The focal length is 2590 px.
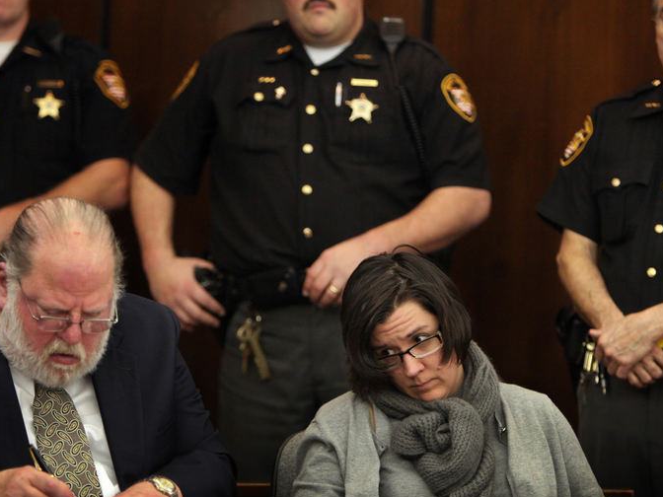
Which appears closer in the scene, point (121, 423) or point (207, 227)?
point (121, 423)

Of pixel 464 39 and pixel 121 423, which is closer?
pixel 121 423

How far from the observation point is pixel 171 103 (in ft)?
27.6

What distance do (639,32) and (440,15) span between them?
0.88 m

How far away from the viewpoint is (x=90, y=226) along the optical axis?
16.9ft

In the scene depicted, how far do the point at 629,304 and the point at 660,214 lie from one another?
26cm

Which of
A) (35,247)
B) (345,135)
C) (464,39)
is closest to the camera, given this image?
(35,247)

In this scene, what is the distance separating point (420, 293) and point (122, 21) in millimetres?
4902

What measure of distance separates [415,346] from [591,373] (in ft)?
5.84

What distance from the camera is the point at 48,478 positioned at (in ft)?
14.9

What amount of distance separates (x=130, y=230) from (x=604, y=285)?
3131 mm

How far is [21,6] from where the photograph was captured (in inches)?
347

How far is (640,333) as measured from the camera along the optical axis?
681 cm

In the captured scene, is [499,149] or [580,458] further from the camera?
[499,149]

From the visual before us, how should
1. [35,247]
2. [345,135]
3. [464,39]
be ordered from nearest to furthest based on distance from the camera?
[35,247] → [345,135] → [464,39]

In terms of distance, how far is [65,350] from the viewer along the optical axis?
5.07 metres

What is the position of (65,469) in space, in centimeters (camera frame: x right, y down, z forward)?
(-52, 43, 508)

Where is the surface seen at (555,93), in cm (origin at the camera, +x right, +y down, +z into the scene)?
(78, -54, 902)

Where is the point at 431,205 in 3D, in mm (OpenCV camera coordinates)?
(295, -127, 7651)

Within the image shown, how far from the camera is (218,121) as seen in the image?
8.18 meters

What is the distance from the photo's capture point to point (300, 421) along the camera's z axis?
7765mm

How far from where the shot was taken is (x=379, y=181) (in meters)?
7.81

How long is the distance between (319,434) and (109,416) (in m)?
0.44
